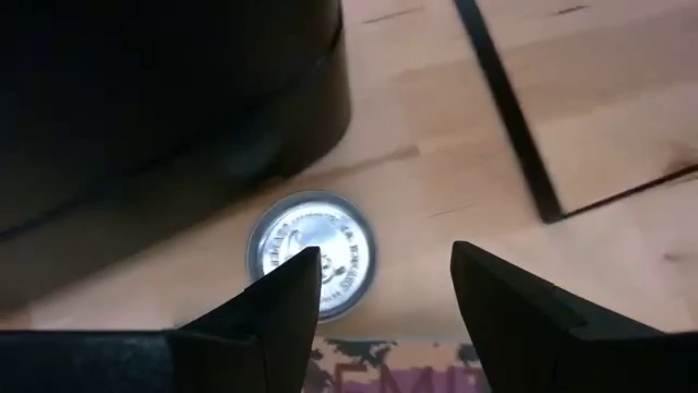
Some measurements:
jaw tips to the small round silver-lidded tin seen at (x=343, y=251) forward along the tool axis: 3 cm.
L/R of the small round silver-lidded tin seen at (x=343, y=251) w.r.t. gripper: Left.
